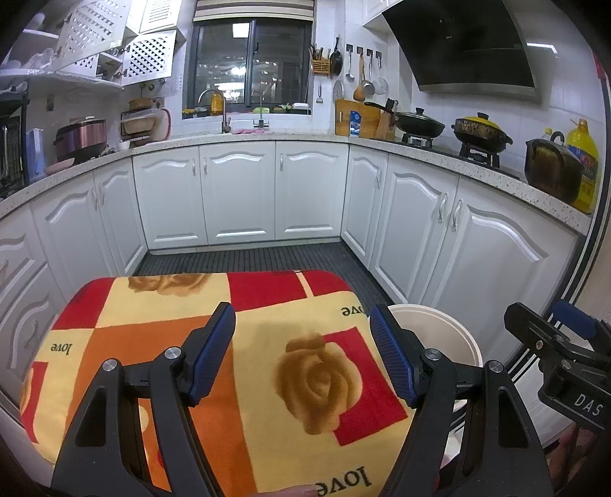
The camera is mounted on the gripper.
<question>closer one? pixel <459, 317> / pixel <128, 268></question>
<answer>pixel <459, 317></answer>
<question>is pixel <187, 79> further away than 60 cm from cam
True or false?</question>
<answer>true</answer>
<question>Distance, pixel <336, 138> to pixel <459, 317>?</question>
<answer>about 118.8 cm</answer>
